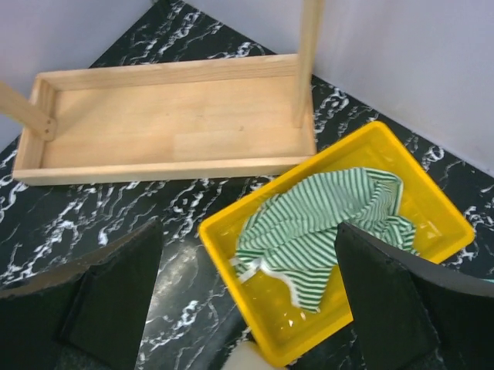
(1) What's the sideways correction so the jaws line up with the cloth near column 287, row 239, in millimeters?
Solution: 62 mm right
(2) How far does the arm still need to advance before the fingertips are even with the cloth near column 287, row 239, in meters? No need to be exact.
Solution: 0.17 m
